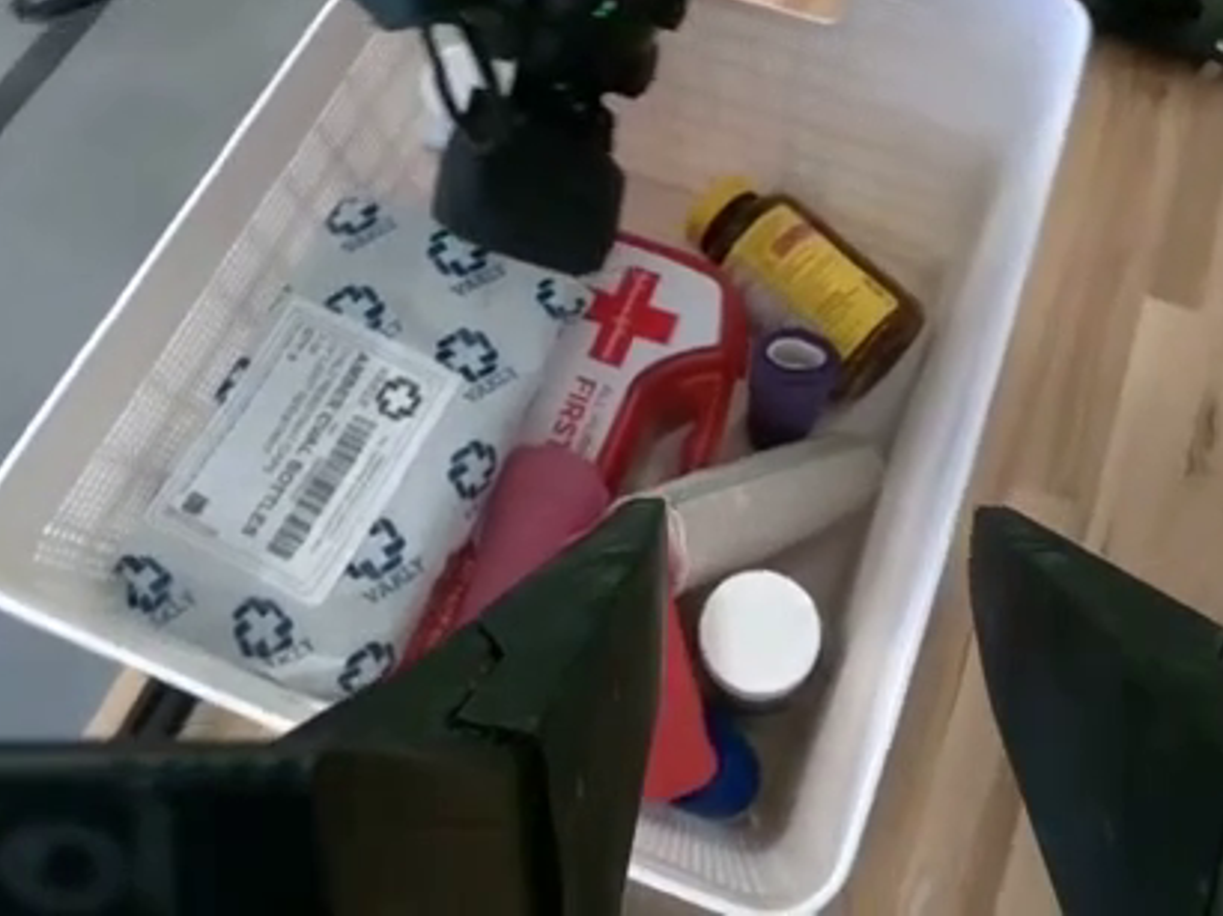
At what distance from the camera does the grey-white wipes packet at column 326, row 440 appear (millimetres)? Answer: roughly 371 millimetres
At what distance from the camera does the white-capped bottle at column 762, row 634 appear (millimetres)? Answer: roughly 397 millimetres
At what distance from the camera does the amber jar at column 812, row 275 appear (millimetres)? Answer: roughly 506 millimetres
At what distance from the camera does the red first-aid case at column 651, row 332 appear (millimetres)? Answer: roughly 482 millimetres
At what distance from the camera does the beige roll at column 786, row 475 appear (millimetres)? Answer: roughly 456 millimetres
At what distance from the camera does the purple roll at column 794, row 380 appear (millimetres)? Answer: roughly 467 millimetres
